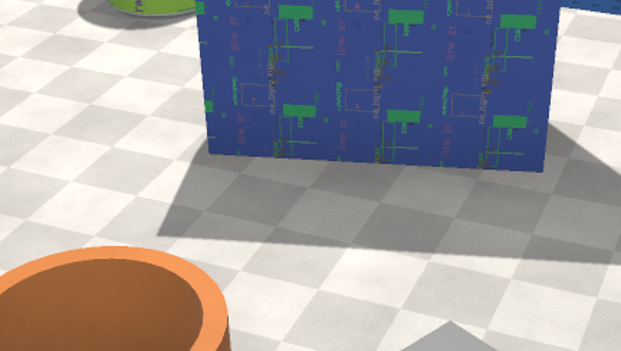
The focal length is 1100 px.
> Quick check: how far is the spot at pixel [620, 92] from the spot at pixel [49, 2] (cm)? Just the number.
37.4
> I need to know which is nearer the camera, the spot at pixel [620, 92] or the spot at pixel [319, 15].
spot at pixel [319, 15]
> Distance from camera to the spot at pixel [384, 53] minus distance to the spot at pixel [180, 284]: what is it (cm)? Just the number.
12.6
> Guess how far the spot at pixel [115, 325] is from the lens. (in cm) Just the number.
41.8
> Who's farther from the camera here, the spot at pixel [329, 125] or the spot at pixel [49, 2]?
spot at pixel [49, 2]
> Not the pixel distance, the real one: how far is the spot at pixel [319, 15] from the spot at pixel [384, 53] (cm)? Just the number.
3.5
